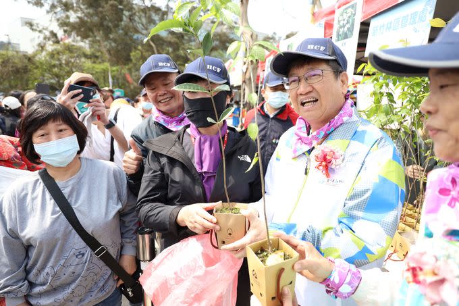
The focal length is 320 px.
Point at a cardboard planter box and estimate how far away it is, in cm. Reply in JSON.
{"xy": [229, 225], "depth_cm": 86.3}
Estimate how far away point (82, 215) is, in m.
1.135
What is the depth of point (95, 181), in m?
1.208
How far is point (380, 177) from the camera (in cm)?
81.5
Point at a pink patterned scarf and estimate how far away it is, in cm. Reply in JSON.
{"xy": [320, 133], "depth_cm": 97.2}
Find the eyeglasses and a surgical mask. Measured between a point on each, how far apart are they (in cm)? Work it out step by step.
Eyeglasses: at (307, 77), depth ≈ 95.9 cm
Surgical mask: at (58, 150), depth ≈ 112.7 cm
Difference across the image ≈ 85.2 cm
Depth difference = 112.7 - 95.9 = 16.8 cm
Straight-line distance = sqrt(difference across the image^2 + depth difference^2) = sqrt(85.2^2 + 16.8^2) = 86.8 cm
